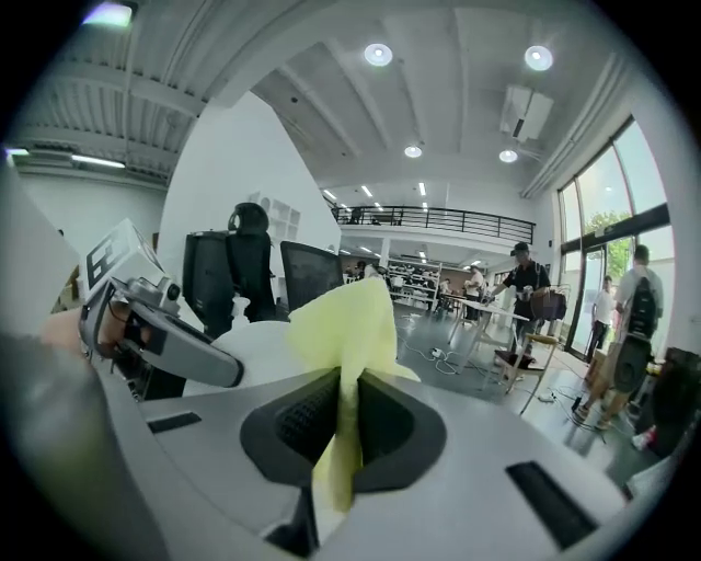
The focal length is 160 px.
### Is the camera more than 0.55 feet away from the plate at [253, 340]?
no

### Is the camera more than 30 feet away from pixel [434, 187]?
no

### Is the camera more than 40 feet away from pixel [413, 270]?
no

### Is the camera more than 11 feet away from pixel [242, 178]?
no

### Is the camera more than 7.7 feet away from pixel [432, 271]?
yes

